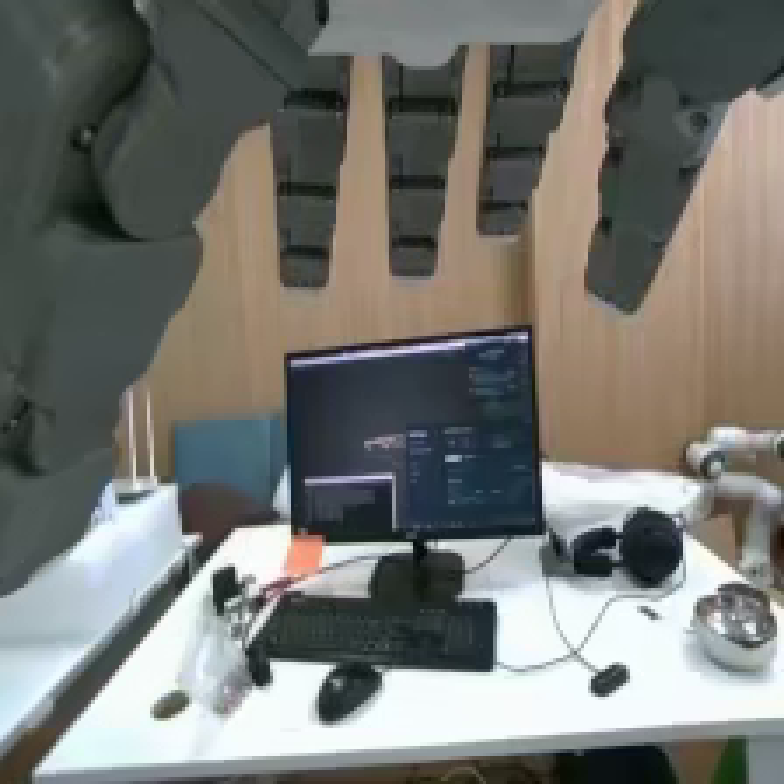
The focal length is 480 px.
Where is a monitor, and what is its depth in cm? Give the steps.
Pixel: (418, 442)
Edge pixels: (292, 467), (536, 450)
Apparent size = √((536 - 292)² + (467 - 450)²) = 245 px
Physical size ≈ 52.8 cm
Depth = focal length · physical size / apparent size = 480 · 52.8 / 245 = 103.4 cm
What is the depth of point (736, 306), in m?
2.520
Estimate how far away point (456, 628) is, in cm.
86.0
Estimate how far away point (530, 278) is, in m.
2.562
